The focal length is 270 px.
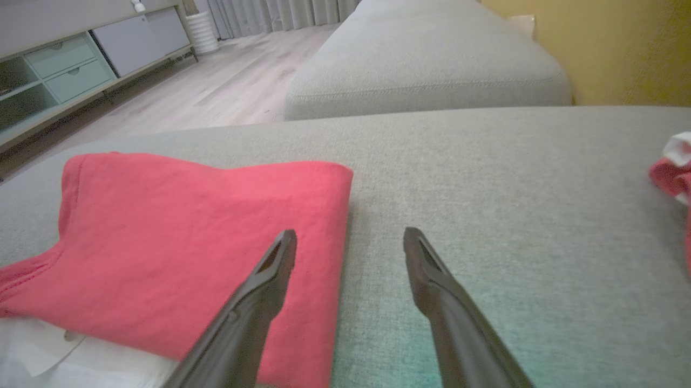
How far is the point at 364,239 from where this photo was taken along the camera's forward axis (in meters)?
0.165

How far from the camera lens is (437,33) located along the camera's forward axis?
0.588 m

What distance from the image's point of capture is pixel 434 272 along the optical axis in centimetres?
8.3

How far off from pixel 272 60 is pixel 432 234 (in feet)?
8.302

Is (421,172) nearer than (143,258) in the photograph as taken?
No

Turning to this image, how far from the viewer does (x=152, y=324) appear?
11.2 centimetres

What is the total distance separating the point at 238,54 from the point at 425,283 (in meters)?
3.218

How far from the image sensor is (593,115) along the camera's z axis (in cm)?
26.2

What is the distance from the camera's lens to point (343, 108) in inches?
20.08

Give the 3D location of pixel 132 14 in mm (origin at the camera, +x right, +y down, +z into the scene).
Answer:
(-1652, -1562, 1957)

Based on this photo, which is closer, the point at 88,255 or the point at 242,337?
the point at 242,337

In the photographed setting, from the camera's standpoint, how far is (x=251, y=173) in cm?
16.5

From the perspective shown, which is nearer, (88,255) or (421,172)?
(88,255)

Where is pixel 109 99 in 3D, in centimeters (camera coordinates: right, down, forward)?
(-179.0, -88.0, 194.1)

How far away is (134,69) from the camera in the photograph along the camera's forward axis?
78.68 inches

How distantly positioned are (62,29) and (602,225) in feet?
9.769

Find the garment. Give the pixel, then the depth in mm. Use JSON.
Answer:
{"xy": [189, 236], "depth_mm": 132}

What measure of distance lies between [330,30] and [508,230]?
3.354m
